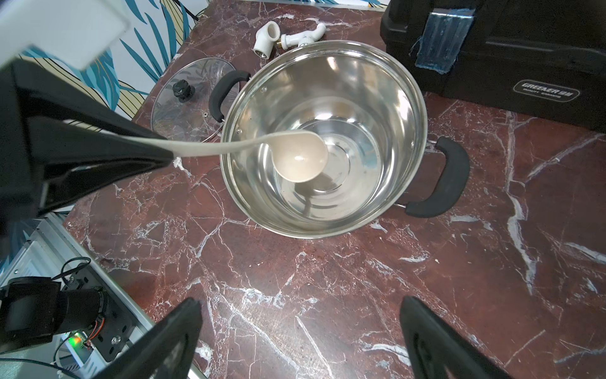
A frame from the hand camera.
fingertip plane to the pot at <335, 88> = 12 inches
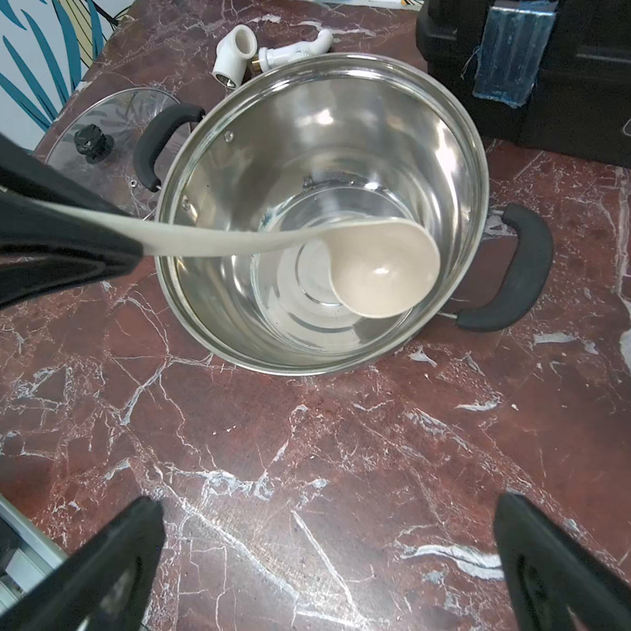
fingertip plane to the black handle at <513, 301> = 5 inches
